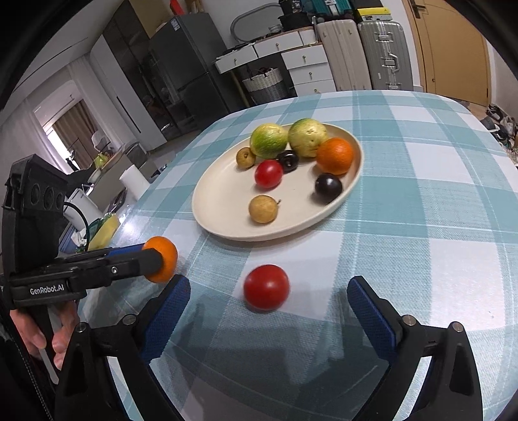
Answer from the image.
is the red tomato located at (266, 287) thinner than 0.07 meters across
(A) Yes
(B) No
(A) Yes
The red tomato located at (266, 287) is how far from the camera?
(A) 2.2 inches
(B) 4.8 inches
(B) 4.8 inches
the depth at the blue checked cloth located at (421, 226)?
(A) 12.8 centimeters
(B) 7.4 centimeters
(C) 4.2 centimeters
(A) 12.8 centimeters
